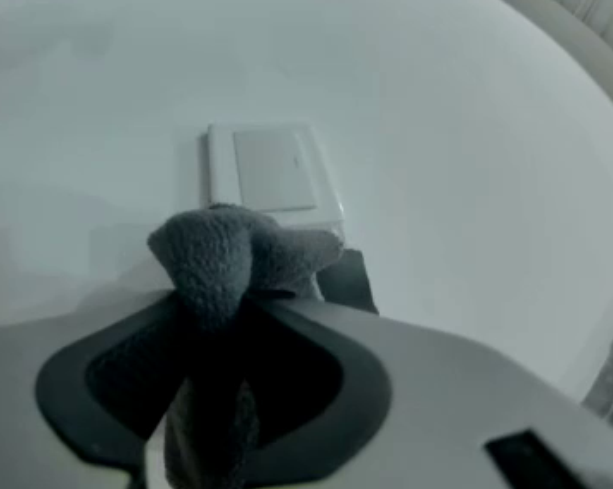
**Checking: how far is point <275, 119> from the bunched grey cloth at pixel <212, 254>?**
About 5.4 inches apart.

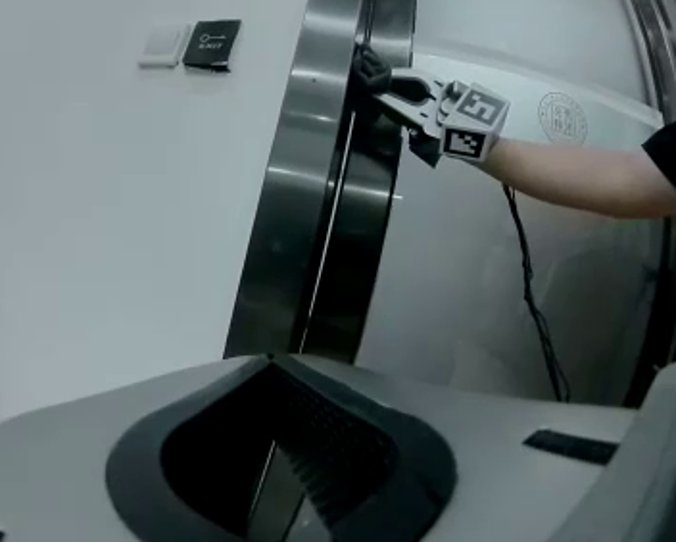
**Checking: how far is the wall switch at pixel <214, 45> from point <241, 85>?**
About 3.6 inches apart.

